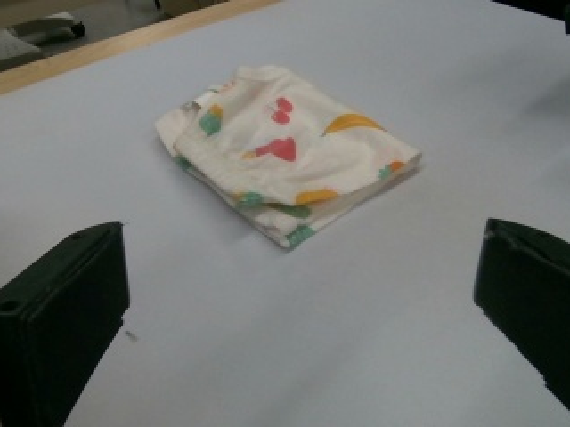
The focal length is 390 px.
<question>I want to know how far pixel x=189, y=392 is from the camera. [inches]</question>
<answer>around 7.1 inches</answer>
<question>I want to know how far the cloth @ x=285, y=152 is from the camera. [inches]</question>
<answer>around 11.0 inches</answer>
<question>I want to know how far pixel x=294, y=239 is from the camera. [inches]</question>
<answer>around 9.5 inches</answer>
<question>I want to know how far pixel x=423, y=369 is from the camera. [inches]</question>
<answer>around 7.6 inches</answer>
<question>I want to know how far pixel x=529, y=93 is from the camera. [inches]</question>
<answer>around 14.2 inches</answer>
